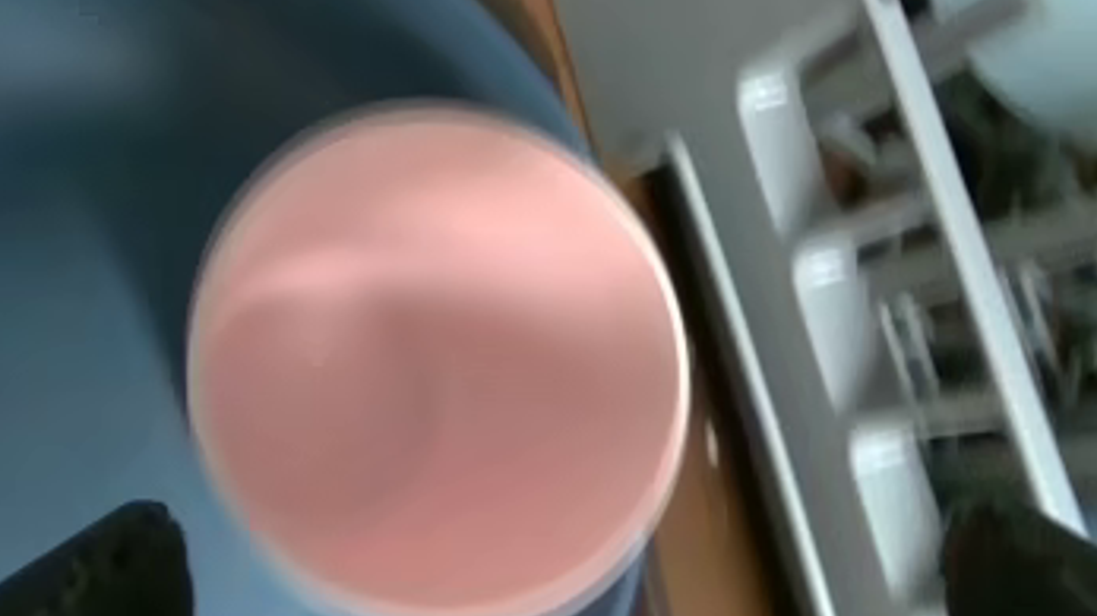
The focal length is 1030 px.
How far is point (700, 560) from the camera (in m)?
0.254
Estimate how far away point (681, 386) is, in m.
0.166
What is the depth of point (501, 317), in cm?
16.0
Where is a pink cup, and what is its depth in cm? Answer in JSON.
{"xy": [437, 342], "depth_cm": 15.6}
